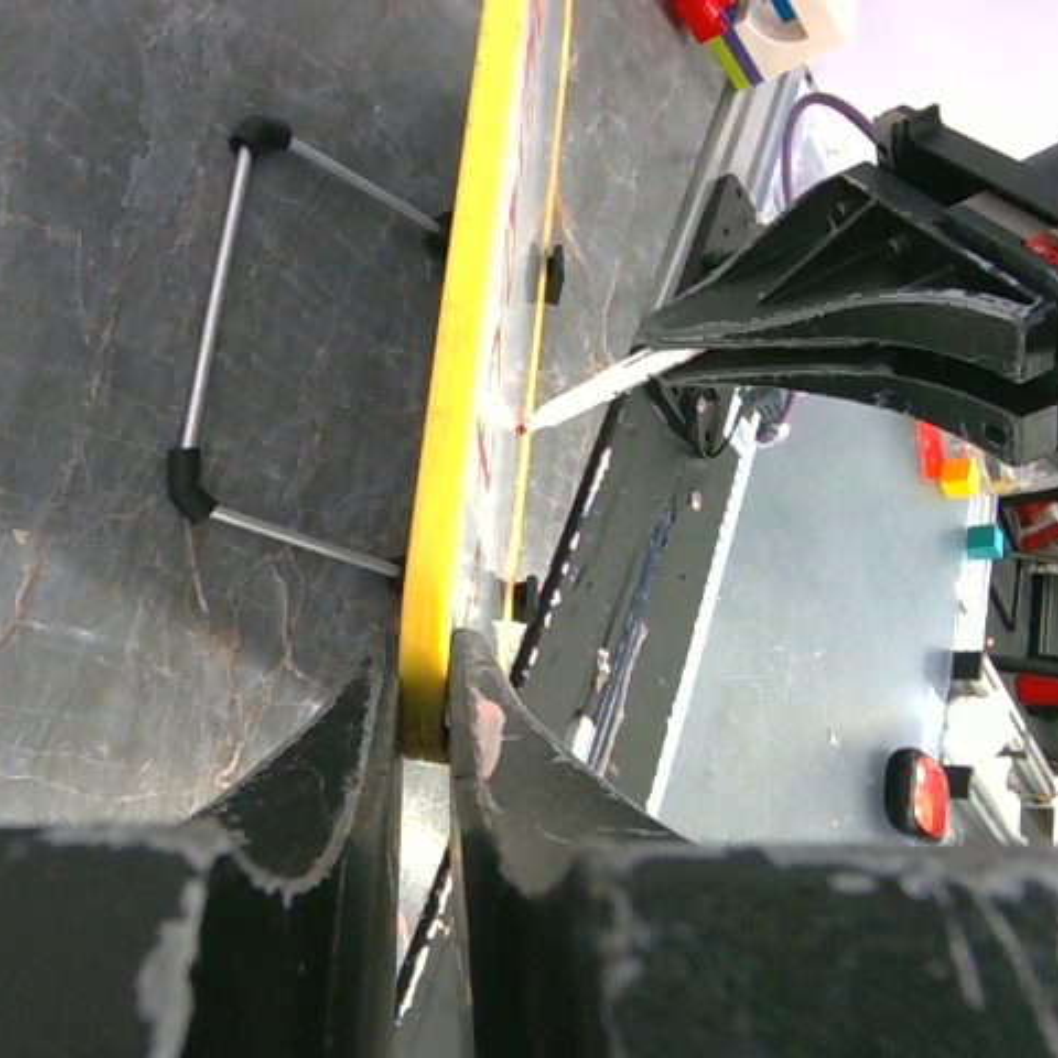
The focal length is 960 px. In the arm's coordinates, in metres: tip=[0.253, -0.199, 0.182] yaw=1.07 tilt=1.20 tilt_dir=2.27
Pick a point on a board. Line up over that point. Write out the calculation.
Board: at (481, 386)
Where the gripper would land: (21, 676)
Error right in the picture ≈ -0.009 m (measured parallel to the ground, though from here the point appears right of the landing spot)
Error up in the picture ≈ 0.035 m
Picture right, in the arm's axes = (cos(yaw), sin(yaw)) = (cos(1.07), sin(1.07)) = (0.480, 0.877)
Picture up, in the arm's axes = (-sin(yaw), cos(yaw)) = (-0.877, 0.480)
Move = error right * picture right + error up * picture up = -0.009 * (0.480, 0.877) + 0.035 * (-0.877, 0.480) = (-0.035, 0.009) m
Target = tip + move = (0.253, -0.199) + (-0.035, 0.009) = (0.218, -0.190) m
Length of the move = sqrt((-0.035)^2 + 0.009^2) = 0.036 m
Lined up before moving (within 0.02 m)? 0.036 >= 0.02, so no
